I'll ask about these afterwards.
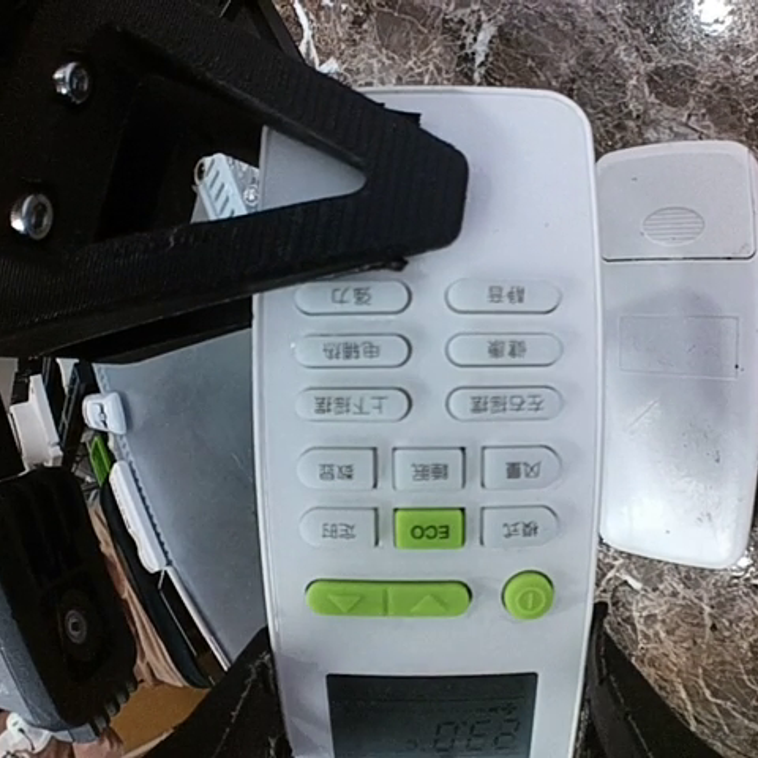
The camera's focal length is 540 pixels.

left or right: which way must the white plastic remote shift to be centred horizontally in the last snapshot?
left

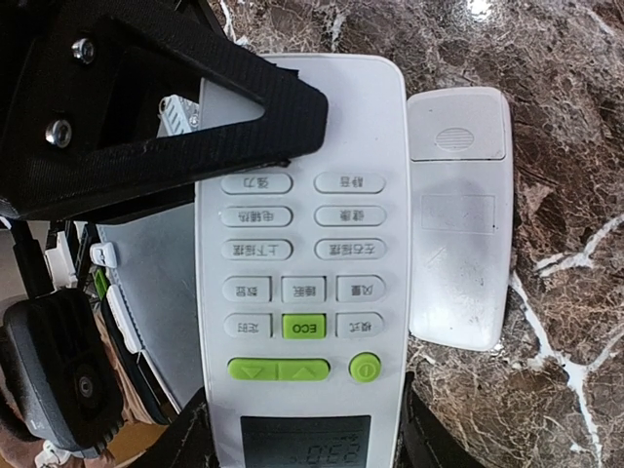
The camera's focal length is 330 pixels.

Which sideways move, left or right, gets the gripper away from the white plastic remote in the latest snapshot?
left

